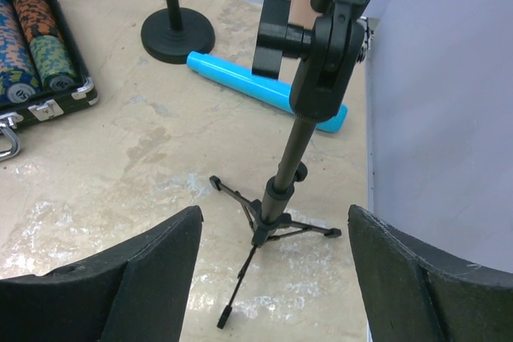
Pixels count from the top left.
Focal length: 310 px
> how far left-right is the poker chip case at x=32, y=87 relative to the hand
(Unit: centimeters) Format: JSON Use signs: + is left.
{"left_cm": 29.4}
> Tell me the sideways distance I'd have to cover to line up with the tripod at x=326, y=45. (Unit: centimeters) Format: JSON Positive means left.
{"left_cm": -1.8}
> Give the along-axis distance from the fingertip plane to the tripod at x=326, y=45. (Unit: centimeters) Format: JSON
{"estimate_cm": 1.5}
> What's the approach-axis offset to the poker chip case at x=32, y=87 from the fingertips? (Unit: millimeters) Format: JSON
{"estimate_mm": 251}
